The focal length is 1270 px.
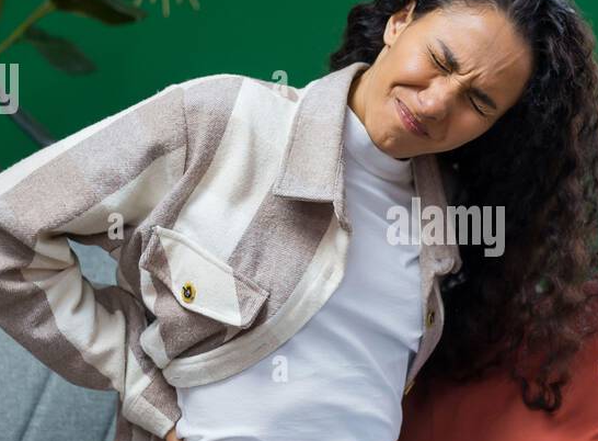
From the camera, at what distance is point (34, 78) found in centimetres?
289

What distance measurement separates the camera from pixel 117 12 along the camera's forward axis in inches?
97.2

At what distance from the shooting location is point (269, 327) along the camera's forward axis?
139cm

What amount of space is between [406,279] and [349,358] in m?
0.12

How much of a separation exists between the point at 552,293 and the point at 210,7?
1.54m

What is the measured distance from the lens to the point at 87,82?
2.88 metres

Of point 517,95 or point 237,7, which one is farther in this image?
point 237,7

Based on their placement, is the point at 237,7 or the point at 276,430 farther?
the point at 237,7

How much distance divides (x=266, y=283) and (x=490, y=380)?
0.39m

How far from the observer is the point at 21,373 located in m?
1.76

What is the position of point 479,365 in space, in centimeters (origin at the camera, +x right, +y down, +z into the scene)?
(23, 19, 162)

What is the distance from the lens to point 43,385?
176 centimetres

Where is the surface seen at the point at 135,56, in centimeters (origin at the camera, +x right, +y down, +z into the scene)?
(-36, -36, 288)

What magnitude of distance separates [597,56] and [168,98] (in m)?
0.53

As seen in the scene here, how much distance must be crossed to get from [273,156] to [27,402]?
55 cm

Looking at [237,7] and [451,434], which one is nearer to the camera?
[451,434]

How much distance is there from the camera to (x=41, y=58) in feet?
9.46

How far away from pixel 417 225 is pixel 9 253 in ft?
1.54

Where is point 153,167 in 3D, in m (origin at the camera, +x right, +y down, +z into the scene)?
(-0.16, -0.06, 1.42)

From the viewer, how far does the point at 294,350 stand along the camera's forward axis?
1.41 m

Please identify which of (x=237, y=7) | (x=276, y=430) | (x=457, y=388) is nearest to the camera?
(x=276, y=430)

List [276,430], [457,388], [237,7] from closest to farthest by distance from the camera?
[276,430] → [457,388] → [237,7]

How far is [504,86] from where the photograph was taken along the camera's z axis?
1419mm
